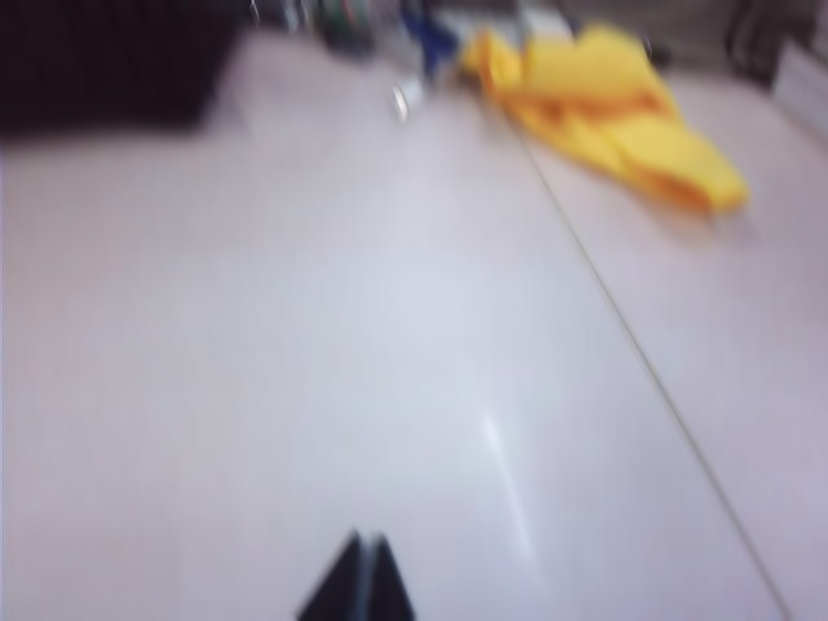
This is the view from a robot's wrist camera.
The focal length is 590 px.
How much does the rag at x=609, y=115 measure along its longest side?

Approximately 0.233 m.

